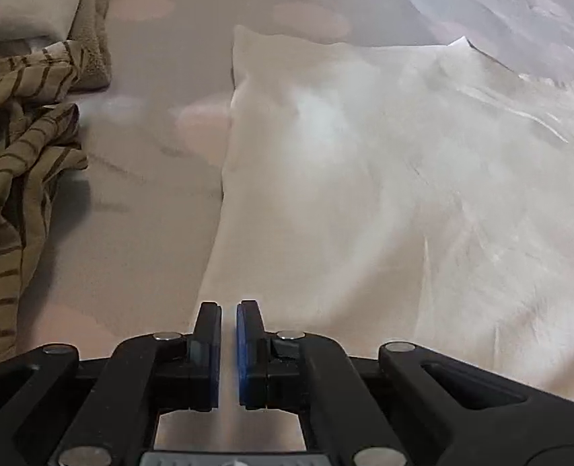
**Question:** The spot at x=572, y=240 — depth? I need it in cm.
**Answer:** approx. 25.1 cm

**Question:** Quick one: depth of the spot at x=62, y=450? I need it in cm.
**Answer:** approx. 6.1 cm

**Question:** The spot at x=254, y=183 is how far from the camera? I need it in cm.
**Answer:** approx. 24.9 cm

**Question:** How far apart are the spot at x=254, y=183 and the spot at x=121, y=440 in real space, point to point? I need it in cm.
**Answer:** approx. 19.2 cm

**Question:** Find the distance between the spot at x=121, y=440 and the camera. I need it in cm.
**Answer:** approx. 6.6 cm

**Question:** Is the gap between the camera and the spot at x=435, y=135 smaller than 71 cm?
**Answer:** yes

